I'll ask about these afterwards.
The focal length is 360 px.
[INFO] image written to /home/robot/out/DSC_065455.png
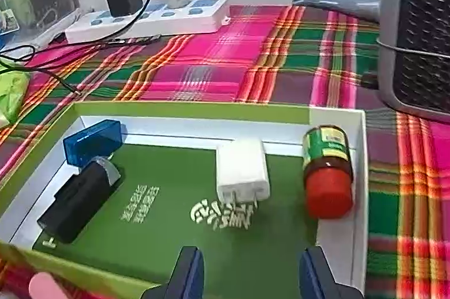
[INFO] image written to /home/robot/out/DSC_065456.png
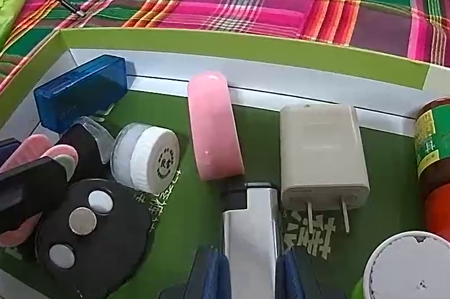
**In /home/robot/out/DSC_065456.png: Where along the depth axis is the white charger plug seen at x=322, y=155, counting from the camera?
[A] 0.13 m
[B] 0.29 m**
[A]

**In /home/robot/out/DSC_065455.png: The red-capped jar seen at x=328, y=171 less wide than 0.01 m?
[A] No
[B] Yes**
[A]

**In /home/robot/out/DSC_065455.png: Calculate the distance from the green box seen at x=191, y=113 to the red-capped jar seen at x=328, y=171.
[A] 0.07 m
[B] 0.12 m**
[B]

